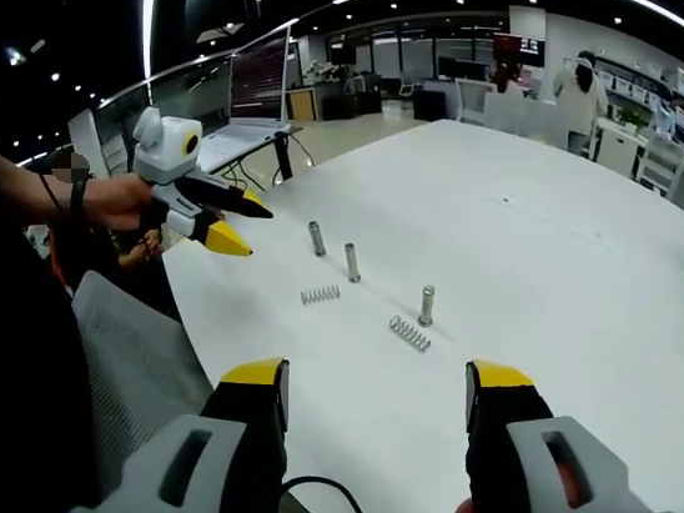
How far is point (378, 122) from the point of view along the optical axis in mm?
4112

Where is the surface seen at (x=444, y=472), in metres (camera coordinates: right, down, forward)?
(0.083, 0.191, 0.161)

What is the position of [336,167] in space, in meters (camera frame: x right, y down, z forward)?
(-0.018, -0.239, 0.687)

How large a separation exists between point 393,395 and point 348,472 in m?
0.091

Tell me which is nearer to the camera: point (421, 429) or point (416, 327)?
point (421, 429)

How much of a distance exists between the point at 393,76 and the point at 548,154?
532.0 cm

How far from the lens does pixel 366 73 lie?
15.122ft

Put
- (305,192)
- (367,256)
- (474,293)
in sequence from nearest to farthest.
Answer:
(474,293) < (367,256) < (305,192)

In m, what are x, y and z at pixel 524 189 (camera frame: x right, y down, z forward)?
(0.416, -0.156, 0.488)

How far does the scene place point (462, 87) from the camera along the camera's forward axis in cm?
181.6

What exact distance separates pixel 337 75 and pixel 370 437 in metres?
5.815

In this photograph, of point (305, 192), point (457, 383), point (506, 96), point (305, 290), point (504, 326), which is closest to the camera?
point (457, 383)

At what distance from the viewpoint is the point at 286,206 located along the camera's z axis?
55.7 centimetres

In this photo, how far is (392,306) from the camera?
1.042 feet

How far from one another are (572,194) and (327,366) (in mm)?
660

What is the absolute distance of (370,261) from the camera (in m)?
0.386

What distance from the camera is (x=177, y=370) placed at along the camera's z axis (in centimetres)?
27.2

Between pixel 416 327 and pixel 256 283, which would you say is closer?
pixel 416 327

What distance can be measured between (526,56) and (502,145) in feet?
8.696

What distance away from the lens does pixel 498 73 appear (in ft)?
5.329

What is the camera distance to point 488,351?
0.244 meters

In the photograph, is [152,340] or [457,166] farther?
[457,166]

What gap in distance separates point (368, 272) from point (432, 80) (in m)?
5.047
